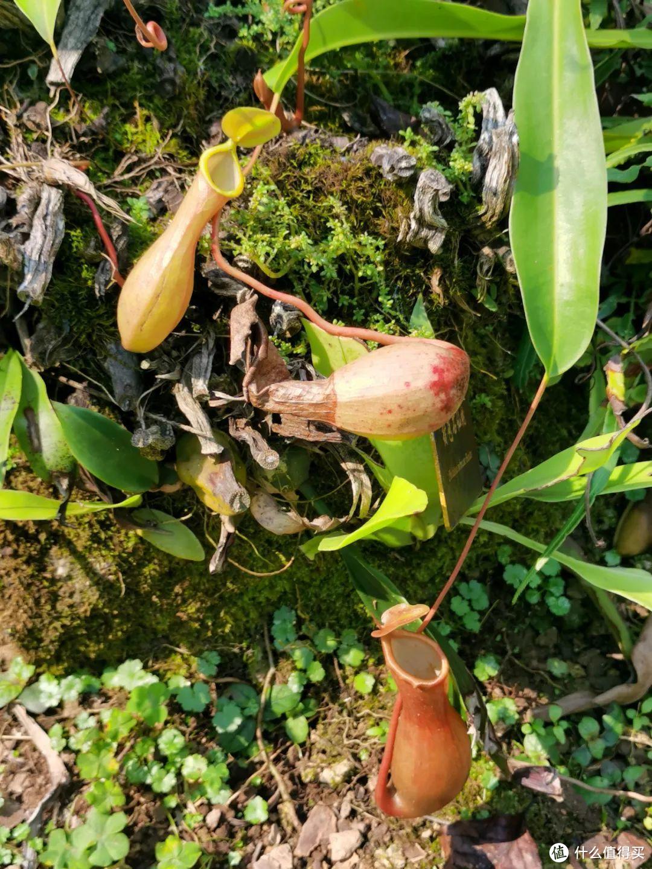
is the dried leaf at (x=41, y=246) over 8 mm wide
Yes.
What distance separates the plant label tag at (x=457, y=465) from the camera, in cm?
46.6 cm, roughly.
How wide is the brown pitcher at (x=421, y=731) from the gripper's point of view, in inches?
roughly 1.7 in
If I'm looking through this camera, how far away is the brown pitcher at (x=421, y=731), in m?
0.445 m from the camera.
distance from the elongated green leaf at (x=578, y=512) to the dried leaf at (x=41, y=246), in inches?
That's roughly 13.9 in.
